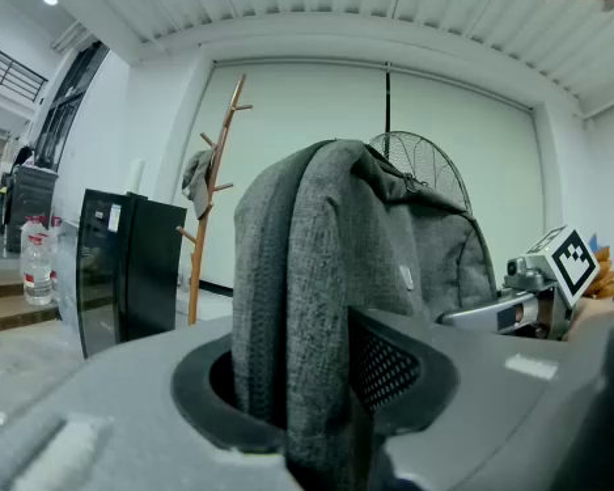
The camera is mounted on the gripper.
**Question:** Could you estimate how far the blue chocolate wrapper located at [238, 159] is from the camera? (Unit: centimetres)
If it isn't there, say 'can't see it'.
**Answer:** can't see it

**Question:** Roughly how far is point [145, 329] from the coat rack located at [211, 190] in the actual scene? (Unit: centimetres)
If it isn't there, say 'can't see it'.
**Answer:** 76 centimeters.

